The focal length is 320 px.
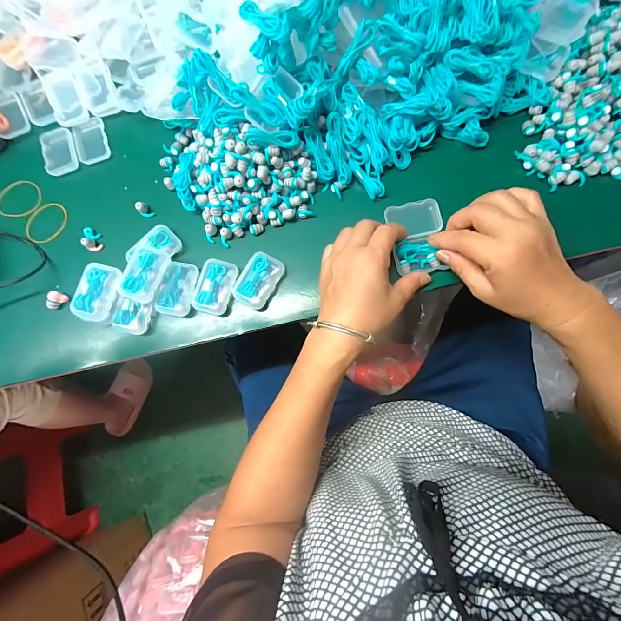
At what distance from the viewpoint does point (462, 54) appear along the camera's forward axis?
31.0 cm

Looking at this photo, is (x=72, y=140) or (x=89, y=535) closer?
(x=72, y=140)

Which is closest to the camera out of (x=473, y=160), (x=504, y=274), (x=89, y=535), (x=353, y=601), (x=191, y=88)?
(x=353, y=601)

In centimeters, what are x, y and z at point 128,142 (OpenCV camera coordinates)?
(-21.5, -19.9, 37.6)

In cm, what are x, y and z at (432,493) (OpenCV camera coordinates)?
(9.4, 14.1, 24.4)

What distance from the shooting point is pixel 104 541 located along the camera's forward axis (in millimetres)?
986

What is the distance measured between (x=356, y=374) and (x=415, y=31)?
453mm

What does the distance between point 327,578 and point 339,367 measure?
0.145 metres

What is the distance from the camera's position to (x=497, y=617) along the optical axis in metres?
0.170

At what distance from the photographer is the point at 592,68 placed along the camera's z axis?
0.335 meters

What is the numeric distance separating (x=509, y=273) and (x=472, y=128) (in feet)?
0.564

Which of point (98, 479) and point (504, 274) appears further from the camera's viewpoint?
point (98, 479)

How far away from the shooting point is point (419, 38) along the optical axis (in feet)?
1.010

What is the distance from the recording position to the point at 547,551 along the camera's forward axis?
0.214m

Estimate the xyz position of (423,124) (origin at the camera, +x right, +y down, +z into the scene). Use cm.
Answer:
(12.2, -20.0, 34.3)

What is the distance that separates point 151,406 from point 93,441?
0.660 feet

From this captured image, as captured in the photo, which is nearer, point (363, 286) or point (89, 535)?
point (363, 286)

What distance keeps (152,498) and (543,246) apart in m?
1.202

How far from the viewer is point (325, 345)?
276 mm

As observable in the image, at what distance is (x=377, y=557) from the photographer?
0.725 feet

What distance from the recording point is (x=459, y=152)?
0.354m

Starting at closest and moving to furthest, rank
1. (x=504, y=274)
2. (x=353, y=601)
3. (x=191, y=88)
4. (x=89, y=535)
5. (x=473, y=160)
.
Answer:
(x=353, y=601)
(x=504, y=274)
(x=191, y=88)
(x=473, y=160)
(x=89, y=535)

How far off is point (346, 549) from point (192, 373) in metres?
0.941
